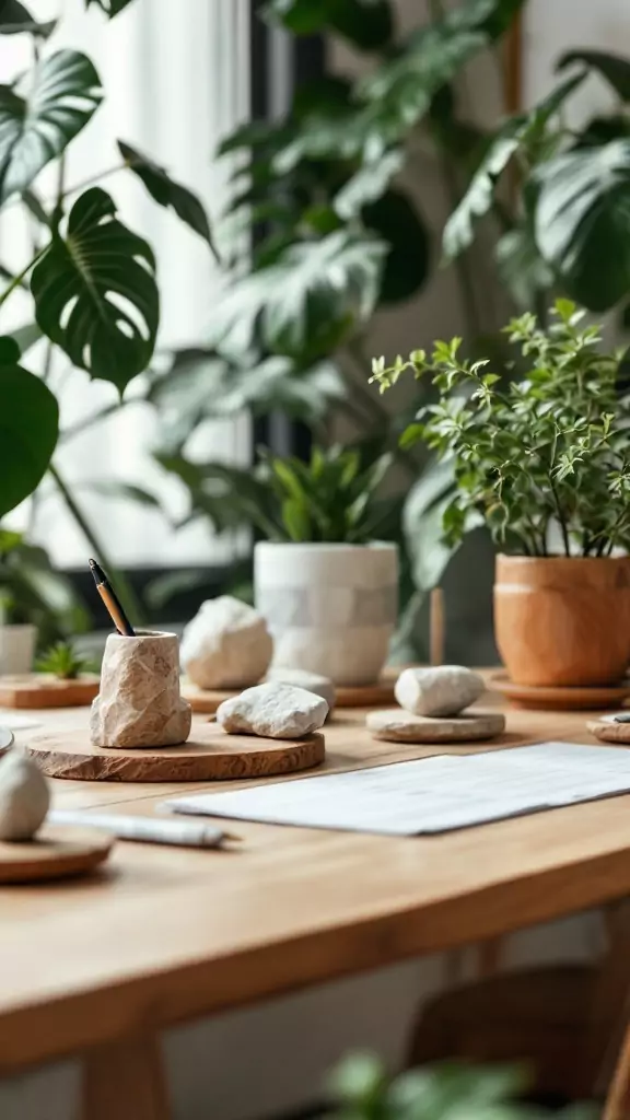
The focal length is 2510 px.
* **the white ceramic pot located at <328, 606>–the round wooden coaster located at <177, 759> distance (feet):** 1.6
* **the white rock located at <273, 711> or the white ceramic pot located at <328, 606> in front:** white rock
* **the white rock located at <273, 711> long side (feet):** 0.3
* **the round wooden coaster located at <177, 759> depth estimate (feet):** 6.2
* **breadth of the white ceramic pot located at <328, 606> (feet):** 0.5
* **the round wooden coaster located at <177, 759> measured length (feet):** 0.7
